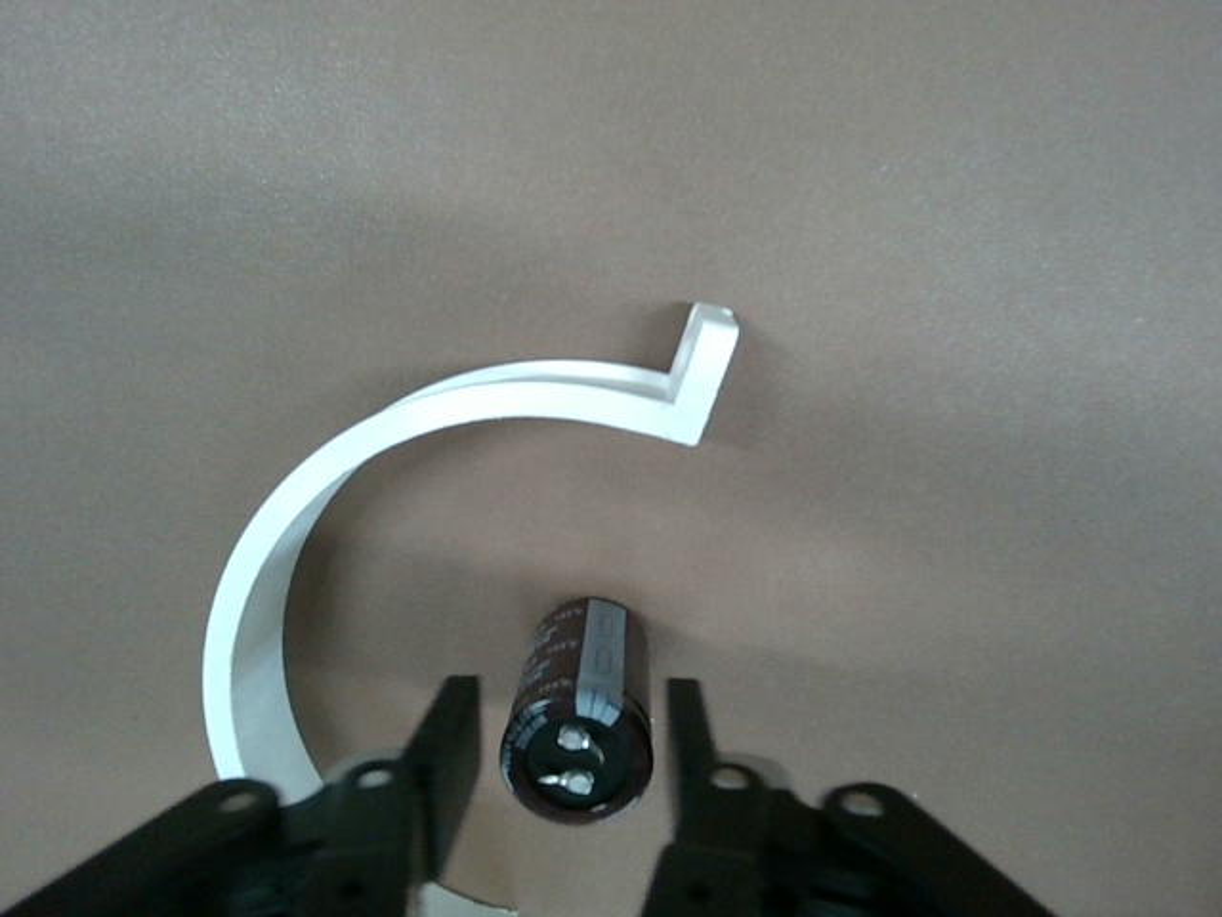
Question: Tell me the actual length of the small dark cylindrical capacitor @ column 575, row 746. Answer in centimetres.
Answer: About 5.0 cm

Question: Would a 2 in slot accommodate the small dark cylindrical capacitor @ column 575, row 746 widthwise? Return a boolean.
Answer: True

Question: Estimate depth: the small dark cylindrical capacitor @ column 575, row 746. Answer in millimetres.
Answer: About 138 mm

